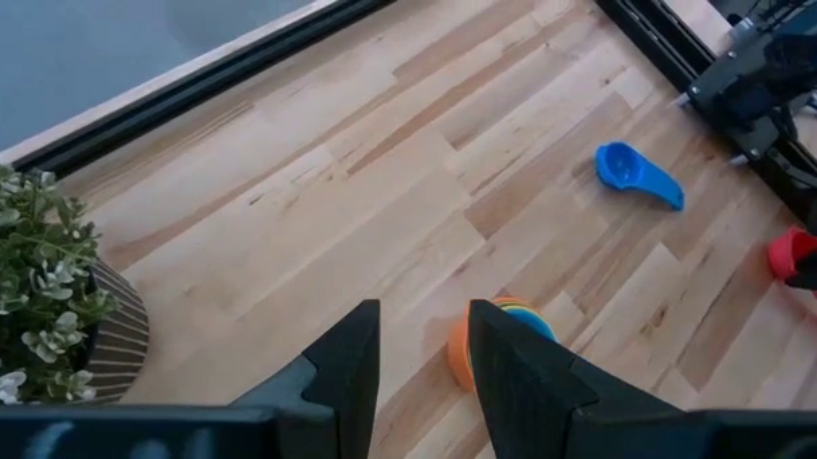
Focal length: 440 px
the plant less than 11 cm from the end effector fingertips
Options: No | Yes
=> No
